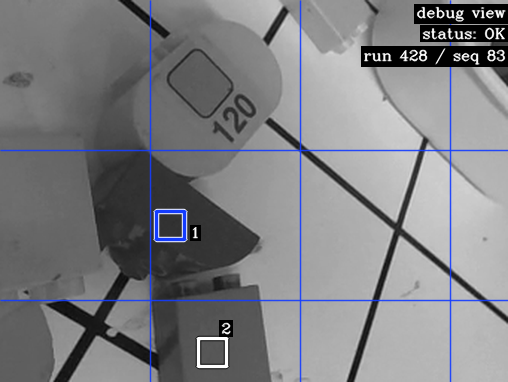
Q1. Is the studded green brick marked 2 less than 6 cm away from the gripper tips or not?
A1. No.

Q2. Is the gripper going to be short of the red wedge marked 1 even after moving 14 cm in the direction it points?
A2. No.

